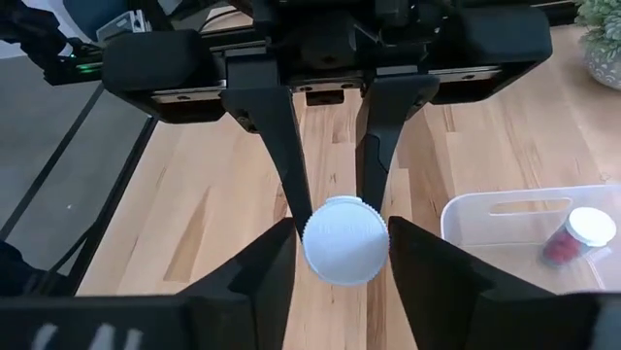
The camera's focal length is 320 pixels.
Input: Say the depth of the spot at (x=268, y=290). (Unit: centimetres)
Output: The camera is 6.7 centimetres from the spot at (x=268, y=290).
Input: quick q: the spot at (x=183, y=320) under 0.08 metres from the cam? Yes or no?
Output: Yes.
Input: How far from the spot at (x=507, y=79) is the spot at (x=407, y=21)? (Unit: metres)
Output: Around 0.054 metres, point to point.
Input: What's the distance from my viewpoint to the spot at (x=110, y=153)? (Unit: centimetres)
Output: I'd estimate 172.6 centimetres.
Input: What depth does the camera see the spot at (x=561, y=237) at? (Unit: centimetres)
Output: About 23.5 centimetres.
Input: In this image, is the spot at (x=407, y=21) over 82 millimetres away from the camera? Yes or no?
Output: Yes.
